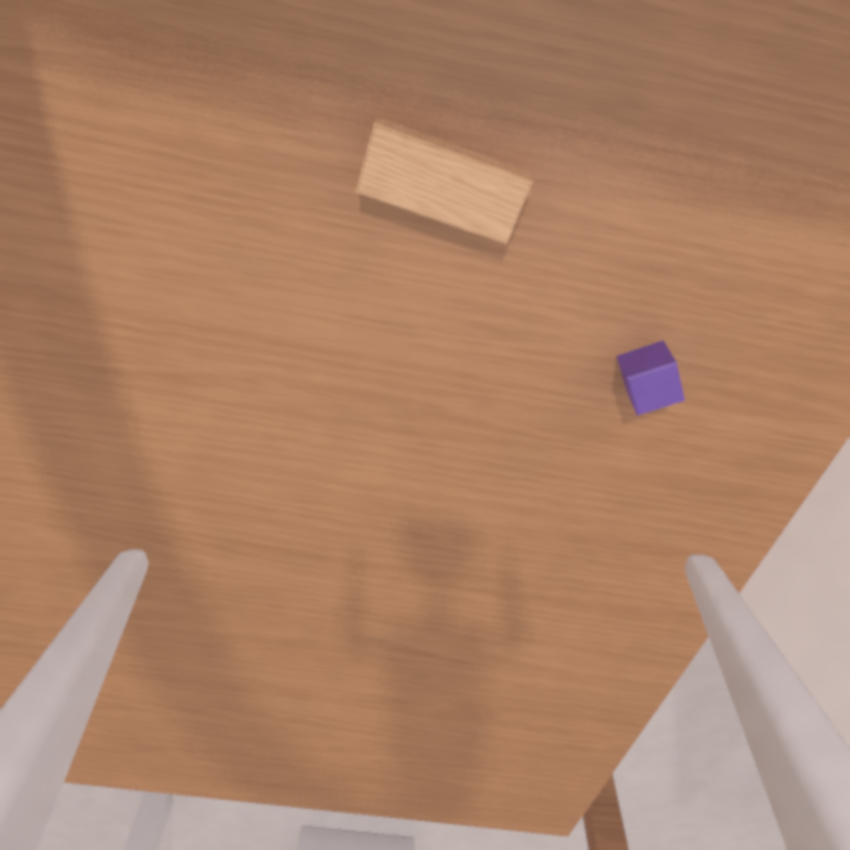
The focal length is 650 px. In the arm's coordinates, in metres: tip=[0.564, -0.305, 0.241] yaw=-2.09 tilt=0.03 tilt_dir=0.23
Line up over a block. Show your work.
Block: at (442, 181)
Where the gripper would land: (431, 170)
Gap right in the picture ≈ 0.005 m
Gap up in the picture ≈ -0.005 m
Picture right, in the arm's axes = (cos(yaw), sin(yaw)) = (cos(-2.09), sin(-2.09)) = (-0.496, -0.868)
Picture up, in the arm's axes = (-sin(yaw), cos(yaw)) = (0.868, -0.496)
Move = gap right × picture right + gap up × picture up = 0.005 × (-0.496, -0.868) + (-0.005) × (0.868, -0.496) = (-0.007, -0.002) m
Target = tip + move = (0.564, -0.305) + (-0.007, -0.002) = (0.557, -0.307) m
Distance to move = √((-0.007)² + (-0.002)²) = 0.007 m
Lined up already (within 0.02 m)? 0.007 < 0.02, so yes
